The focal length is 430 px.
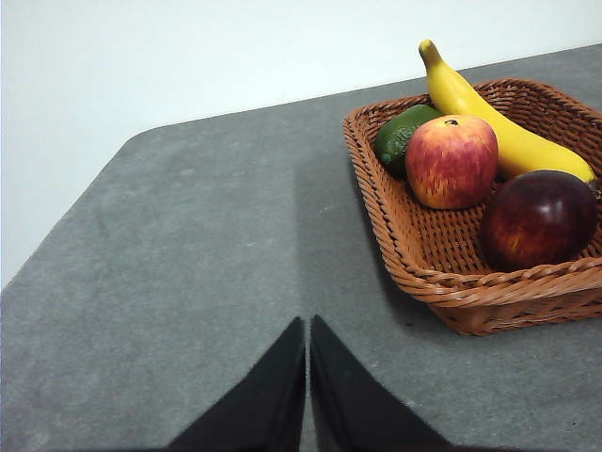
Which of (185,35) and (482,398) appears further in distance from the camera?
(185,35)

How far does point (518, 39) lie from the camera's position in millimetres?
677

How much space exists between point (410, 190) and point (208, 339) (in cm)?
21.2

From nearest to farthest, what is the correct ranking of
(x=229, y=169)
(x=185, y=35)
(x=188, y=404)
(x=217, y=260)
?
(x=188, y=404)
(x=217, y=260)
(x=229, y=169)
(x=185, y=35)

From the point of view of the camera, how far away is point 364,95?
670mm

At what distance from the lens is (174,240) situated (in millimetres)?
401

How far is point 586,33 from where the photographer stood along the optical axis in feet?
2.23

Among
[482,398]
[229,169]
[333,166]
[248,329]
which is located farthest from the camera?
[229,169]

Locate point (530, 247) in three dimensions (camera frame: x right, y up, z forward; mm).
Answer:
(125, -12, 241)

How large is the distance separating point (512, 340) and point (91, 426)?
0.25 meters

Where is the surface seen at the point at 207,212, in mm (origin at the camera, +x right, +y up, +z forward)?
(-103, 14, 435)

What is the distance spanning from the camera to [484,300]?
0.20m

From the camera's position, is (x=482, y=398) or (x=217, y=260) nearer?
(x=482, y=398)

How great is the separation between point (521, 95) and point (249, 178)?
0.29 metres

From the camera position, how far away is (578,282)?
7.73 inches

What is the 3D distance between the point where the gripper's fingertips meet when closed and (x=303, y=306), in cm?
17.7

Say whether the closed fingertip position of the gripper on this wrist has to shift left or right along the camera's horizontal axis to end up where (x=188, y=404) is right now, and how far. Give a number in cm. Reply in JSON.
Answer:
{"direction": "left", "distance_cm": 7.0}

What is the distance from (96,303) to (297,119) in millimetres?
398

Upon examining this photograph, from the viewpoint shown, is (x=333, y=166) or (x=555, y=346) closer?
(x=555, y=346)

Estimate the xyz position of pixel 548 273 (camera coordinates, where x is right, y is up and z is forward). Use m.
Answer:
(0.113, -0.022, 0.201)

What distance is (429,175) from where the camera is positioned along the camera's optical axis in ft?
1.06

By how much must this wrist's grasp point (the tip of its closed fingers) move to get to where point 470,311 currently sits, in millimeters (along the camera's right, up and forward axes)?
(84, -14, 100)

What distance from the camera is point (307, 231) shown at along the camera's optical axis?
37.6cm

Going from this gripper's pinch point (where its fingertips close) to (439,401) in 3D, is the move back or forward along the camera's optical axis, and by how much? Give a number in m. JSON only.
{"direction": "forward", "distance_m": 0.100}

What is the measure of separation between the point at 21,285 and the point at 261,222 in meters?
0.22

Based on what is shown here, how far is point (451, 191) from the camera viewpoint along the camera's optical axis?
0.32m

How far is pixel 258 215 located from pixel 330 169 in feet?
0.34
